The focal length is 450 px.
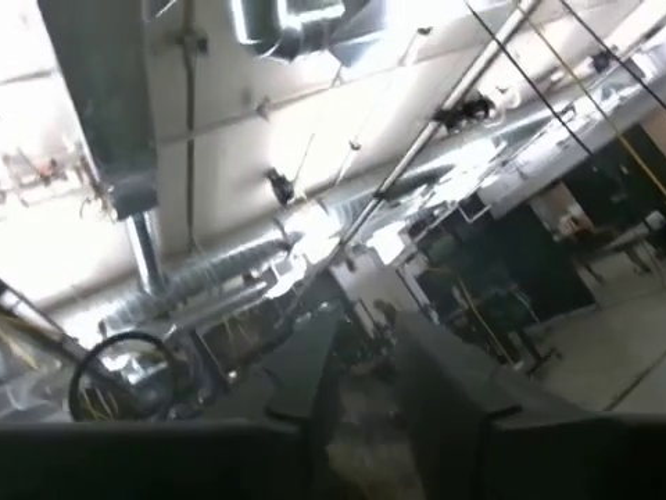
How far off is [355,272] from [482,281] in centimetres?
138.8

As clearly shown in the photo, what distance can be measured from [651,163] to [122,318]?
4.319 meters

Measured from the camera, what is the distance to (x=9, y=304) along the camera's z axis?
2136 millimetres

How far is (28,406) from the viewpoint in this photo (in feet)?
12.625

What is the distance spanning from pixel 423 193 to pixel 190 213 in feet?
8.665

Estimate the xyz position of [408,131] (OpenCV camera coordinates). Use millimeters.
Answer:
(785, -1234, 4694)

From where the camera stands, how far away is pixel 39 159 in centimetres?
248.6

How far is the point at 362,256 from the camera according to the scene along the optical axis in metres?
5.129

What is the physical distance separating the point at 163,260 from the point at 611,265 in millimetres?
4707

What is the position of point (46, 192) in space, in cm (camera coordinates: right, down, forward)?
(-171.8, -34.5, 264.6)

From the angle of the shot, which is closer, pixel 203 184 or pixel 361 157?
pixel 203 184

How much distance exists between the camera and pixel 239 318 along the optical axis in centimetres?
498.2

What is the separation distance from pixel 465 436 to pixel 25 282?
3907 millimetres

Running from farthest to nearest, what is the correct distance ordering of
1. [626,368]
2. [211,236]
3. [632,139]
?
[211,236] > [626,368] > [632,139]

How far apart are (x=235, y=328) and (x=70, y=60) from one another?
12.027ft

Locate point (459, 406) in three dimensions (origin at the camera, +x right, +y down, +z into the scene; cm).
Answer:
(2.1, 2.5, 7.3)

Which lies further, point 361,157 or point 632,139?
point 361,157

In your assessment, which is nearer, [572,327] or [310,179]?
[310,179]

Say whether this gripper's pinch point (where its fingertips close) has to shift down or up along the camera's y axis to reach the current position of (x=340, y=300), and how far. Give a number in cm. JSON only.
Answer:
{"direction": "down", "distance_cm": 54.6}

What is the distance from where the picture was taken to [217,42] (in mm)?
2526

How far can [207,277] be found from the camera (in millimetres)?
4677

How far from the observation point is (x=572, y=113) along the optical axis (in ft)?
15.975

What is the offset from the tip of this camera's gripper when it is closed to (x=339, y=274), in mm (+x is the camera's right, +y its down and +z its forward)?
(59, 255, 4974)

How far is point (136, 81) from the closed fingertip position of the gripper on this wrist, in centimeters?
219.9

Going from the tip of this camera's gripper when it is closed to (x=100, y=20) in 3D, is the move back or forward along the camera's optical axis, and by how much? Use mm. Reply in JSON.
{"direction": "forward", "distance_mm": 1503}

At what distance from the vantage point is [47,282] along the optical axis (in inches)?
133.85

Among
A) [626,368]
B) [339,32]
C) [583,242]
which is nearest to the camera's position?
[339,32]
